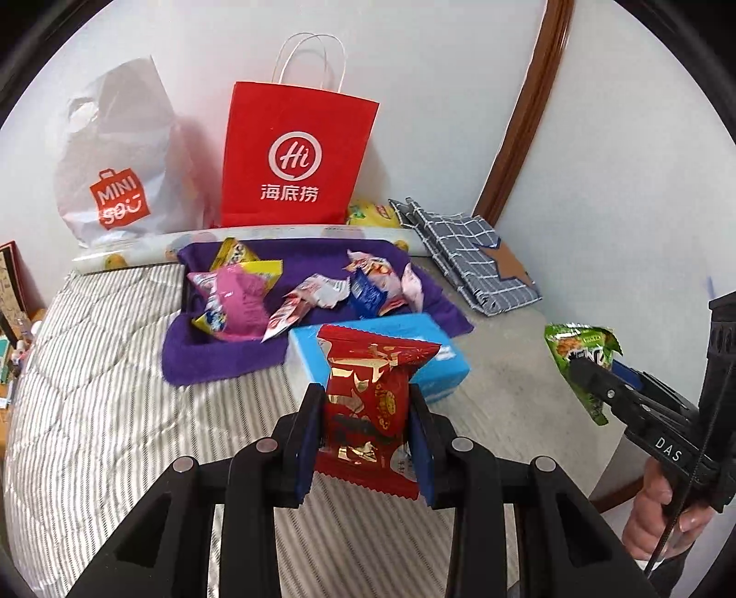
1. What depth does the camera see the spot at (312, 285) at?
~0.342 m
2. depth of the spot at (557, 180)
~0.525 m
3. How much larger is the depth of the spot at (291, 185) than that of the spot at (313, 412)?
~0.320 m
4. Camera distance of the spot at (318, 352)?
~0.223 m
